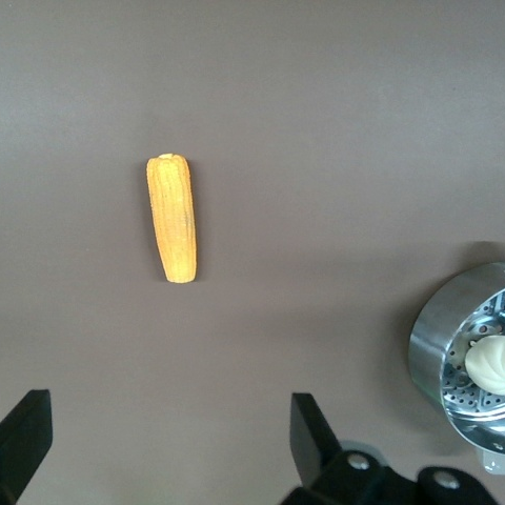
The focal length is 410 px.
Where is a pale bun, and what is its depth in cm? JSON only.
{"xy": [498, 364], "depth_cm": 52.1}
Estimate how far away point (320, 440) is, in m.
0.116
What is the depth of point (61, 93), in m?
0.481
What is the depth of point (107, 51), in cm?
47.2
